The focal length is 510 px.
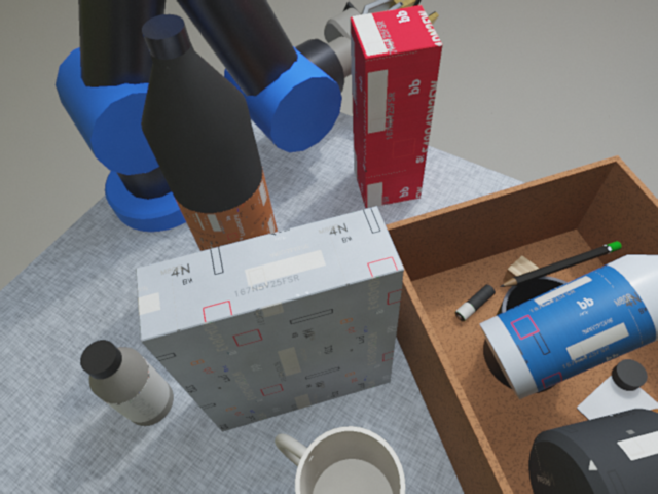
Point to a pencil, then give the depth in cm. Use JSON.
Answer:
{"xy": [562, 265], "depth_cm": 47.6}

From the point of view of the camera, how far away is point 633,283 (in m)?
0.368

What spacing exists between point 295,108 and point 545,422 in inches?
16.35

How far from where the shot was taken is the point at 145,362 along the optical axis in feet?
1.522

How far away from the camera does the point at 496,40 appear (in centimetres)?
213.5

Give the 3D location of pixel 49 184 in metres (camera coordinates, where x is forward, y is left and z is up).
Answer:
(1.822, 0.999, 0.223)

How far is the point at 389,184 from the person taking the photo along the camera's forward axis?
618 mm

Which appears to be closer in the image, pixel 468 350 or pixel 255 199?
pixel 255 199

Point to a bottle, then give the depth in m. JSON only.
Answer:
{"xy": [126, 382], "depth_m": 0.439}

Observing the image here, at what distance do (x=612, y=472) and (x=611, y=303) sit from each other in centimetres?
11.6

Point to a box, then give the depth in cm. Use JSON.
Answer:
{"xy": [393, 102], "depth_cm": 51.4}

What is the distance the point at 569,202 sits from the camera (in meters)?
0.550

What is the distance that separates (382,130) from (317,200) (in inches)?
6.04

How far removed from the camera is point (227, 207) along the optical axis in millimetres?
457

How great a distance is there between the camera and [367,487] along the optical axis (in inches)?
18.28

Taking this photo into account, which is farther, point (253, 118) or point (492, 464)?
point (253, 118)

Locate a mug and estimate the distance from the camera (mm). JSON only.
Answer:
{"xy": [344, 463], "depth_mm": 477}

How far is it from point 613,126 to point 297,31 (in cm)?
134.0

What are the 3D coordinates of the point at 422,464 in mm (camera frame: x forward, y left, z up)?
(476, -87, -203)

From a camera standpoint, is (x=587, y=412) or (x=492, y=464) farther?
(x=587, y=412)

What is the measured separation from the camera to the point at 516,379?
37.8cm
